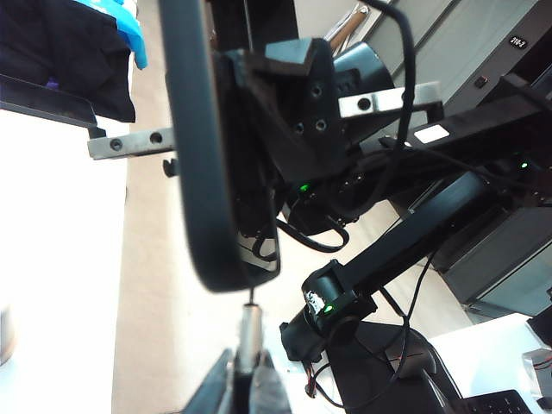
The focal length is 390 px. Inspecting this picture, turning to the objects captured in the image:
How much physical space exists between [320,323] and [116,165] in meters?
0.416

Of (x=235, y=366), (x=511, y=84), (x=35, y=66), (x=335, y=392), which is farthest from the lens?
(x=35, y=66)

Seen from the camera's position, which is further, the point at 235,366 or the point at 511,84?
the point at 511,84

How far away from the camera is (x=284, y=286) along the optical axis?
80.17 inches

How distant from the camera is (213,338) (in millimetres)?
1545

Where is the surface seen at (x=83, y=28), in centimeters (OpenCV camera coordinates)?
(-35.9, -32.1, 70.5)

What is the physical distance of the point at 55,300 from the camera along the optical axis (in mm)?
412

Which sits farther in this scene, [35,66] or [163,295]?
[163,295]

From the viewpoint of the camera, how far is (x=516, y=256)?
317.9 centimetres

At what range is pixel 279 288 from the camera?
2000mm

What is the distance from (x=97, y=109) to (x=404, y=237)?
0.603 meters

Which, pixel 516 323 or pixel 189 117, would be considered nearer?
pixel 189 117

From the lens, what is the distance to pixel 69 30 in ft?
2.233

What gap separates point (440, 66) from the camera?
12.379ft

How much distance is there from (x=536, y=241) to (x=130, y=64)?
10.694 ft

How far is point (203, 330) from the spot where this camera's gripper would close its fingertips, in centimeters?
155.2

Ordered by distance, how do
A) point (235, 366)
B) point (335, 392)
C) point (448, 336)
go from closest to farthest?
point (235, 366) → point (335, 392) → point (448, 336)

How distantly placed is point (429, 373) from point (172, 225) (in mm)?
1513

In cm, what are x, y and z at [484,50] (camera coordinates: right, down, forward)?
(178.0, -139.8, 348.7)

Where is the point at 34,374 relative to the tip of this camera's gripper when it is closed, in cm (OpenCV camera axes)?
(-21.2, 11.1, 25.4)

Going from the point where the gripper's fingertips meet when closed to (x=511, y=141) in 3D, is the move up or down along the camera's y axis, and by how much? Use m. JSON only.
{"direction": "up", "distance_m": 0.102}

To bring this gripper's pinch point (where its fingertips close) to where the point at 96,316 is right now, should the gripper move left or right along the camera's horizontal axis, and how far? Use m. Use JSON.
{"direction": "left", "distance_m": 0.193}

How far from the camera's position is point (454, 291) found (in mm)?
3479

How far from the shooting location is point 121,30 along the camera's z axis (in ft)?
3.131

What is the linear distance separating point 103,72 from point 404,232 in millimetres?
611

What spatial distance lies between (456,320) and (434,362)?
2697 millimetres

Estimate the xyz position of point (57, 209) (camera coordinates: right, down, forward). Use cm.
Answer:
(-28.9, 0.1, 50.4)
